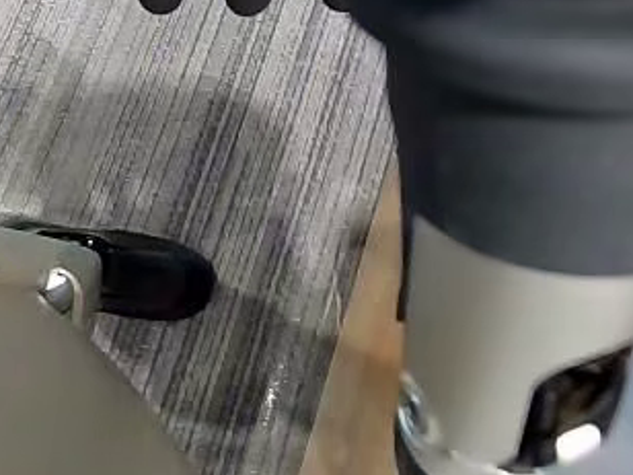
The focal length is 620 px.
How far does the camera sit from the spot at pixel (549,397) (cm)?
approx. 8.2 centimeters
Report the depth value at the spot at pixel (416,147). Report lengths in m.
approx. 0.068 meters
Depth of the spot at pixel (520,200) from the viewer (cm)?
approx. 6.4 centimeters
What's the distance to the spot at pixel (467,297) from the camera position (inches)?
approx. 3.0 inches
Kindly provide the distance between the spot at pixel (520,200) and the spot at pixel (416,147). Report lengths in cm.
approx. 1.2 centimeters
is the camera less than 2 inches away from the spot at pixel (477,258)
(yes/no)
no
